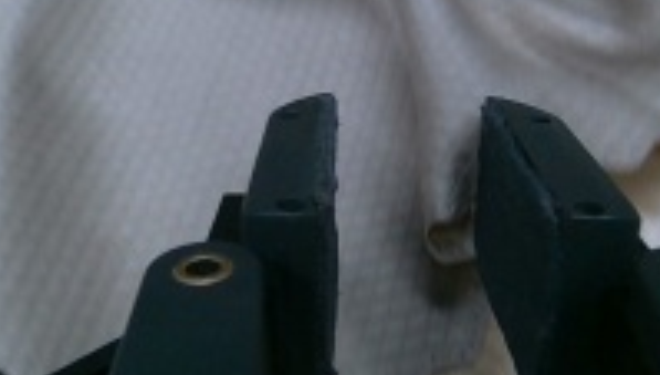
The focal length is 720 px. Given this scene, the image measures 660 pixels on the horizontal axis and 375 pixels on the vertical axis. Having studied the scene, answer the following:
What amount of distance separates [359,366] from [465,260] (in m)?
0.023

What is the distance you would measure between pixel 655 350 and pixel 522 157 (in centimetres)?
2.8

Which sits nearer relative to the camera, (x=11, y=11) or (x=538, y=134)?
(x=538, y=134)

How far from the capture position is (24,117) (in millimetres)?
118

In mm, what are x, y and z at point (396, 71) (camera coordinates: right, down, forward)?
(11, -20, 122)

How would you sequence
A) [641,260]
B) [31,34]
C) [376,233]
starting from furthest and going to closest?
[31,34], [376,233], [641,260]

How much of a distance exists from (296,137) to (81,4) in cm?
7.1

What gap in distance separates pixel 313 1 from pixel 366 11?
1.1 cm

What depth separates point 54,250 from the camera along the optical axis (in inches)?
4.14

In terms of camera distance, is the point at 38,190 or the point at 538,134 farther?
the point at 38,190

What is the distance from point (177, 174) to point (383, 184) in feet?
0.107

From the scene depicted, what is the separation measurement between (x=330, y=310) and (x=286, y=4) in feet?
0.241

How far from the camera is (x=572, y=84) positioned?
0.115 m

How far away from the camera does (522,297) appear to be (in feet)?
0.264

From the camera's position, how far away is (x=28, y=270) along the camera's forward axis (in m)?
0.103

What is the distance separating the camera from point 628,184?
4.17 inches

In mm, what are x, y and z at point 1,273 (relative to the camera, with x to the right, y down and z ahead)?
(-45, 12, 102)

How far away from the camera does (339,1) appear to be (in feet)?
0.441

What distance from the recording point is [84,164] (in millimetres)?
115

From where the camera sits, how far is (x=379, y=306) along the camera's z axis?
0.379 ft

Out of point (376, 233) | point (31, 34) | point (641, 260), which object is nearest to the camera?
point (641, 260)

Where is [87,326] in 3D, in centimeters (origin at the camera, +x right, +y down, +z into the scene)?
(-3.3, 1.9, 10.0)

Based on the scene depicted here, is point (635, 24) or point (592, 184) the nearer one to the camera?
point (592, 184)
